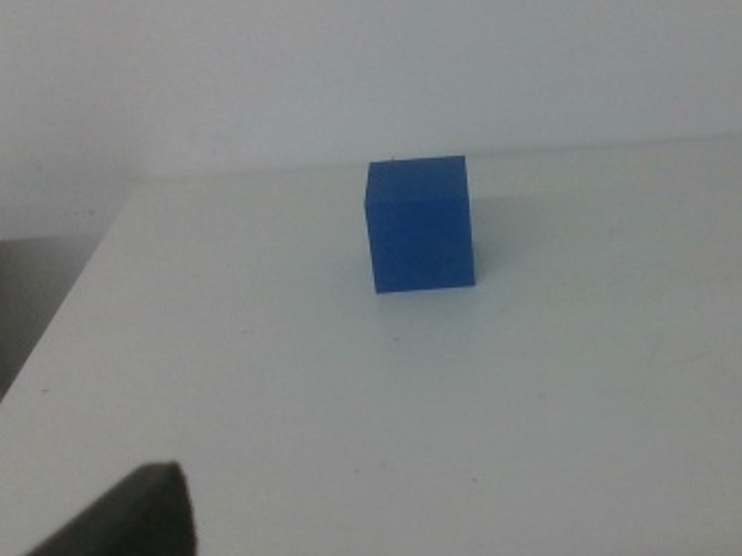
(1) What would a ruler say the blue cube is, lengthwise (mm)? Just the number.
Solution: 70
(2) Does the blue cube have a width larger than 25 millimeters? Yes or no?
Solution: Yes
